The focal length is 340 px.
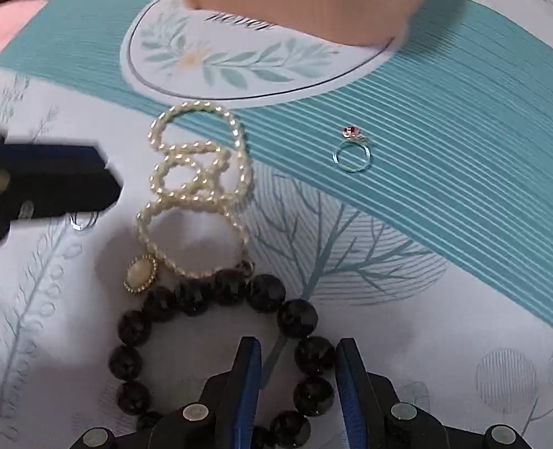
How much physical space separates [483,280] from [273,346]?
0.325ft

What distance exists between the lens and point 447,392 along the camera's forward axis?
0.115 m

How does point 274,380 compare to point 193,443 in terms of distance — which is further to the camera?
point 274,380

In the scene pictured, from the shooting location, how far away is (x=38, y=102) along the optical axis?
8.14 inches

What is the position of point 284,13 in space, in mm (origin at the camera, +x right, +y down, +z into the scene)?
(3, -136, 183)

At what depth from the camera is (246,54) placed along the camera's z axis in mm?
188

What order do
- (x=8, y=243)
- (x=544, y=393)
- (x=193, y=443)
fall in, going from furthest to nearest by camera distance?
(x=8, y=243)
(x=544, y=393)
(x=193, y=443)

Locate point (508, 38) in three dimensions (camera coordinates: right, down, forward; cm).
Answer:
(17.4, -15.3, 18.4)

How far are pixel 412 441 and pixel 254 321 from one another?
85 millimetres

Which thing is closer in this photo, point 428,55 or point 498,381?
point 498,381

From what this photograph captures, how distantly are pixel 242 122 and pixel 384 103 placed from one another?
76 mm

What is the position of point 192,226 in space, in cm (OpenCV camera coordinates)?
(-3.9, 0.0, 15.2)

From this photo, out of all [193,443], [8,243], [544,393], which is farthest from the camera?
[8,243]

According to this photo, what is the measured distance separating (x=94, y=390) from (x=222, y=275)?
0.290 ft

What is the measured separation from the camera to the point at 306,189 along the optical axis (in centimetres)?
15.3

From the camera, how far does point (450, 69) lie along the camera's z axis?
0.173 m

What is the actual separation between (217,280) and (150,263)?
0.036 metres

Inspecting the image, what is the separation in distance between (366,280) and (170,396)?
99mm

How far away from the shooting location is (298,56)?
0.600ft

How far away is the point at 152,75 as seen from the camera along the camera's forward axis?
192 millimetres

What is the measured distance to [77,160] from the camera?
0.332 ft

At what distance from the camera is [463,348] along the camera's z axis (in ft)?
0.395
